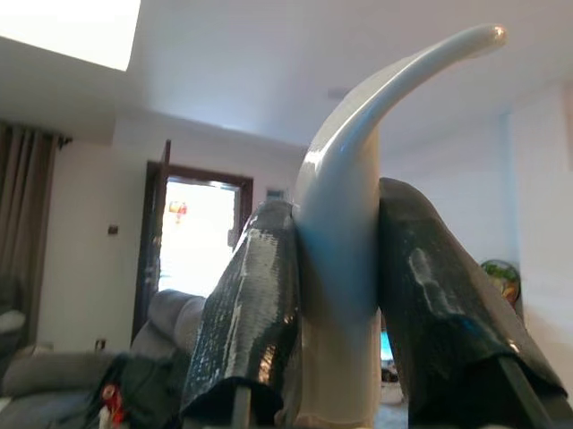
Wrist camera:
From the camera, how far is the spot at (340, 374) in meters? Answer in a sentence.

The camera is separated from the spot at (340, 374) by 0.088m.

Please estimate how far the spot at (273, 248) lies from the spot at (374, 110). (in meters) Answer in a sentence.

The Euclidean distance from the spot at (273, 248) to the spot at (374, 110) measures 0.034m.

Tell me how far into the scene the spot at (362, 201) sits, measured from the camera. (in meters) Answer in a sentence.

The distance between the camera and the spot at (362, 201) comes out to 0.075m.

Depth to the spot at (374, 110), please. (in meters) Answer in a sentence.

Looking through the camera, the spot at (374, 110) is about 0.072m away.

Report the depth value at the spot at (336, 311). (in meters) Answer in a sentence.

The spot at (336, 311) lies at roughly 0.083m from the camera.

What's the 3D distance the spot at (362, 201) to the spot at (340, 374) in meters? Answer in a sentence.

The real-world distance between the spot at (362, 201) and the spot at (340, 374) is approximately 0.044m.

